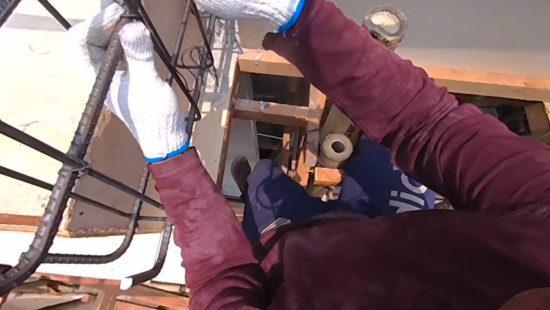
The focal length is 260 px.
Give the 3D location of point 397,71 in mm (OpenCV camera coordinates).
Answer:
(136, -92, 289)

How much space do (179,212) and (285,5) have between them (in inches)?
9.93

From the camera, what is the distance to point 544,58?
2.212ft

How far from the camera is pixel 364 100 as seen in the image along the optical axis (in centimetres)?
31.1

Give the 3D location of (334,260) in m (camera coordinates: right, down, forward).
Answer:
(0.069, 0.122, 0.302)

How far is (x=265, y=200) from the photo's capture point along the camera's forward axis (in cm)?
60.7

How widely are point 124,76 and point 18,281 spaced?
0.19 metres

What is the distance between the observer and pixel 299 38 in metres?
0.27

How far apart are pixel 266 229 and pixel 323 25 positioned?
15.86 inches

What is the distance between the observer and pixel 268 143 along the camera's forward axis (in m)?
2.94

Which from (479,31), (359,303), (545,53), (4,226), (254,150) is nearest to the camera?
(359,303)

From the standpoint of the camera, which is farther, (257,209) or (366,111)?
(257,209)

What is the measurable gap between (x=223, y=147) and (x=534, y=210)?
540 millimetres

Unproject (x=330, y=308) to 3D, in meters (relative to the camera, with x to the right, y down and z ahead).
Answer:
(0.045, 0.125, 0.212)

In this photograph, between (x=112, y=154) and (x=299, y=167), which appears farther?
(x=299, y=167)

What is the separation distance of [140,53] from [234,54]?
0.49 meters

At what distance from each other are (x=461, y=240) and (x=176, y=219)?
0.30m

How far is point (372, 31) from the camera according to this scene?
0.34 metres

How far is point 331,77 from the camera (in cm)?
29.5

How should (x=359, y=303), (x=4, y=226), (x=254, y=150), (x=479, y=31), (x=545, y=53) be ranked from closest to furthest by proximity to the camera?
(x=359, y=303) < (x=4, y=226) < (x=479, y=31) < (x=545, y=53) < (x=254, y=150)

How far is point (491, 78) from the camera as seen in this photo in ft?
2.33

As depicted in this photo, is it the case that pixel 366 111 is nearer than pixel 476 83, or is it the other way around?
pixel 366 111

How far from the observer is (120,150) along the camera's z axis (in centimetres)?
38.1
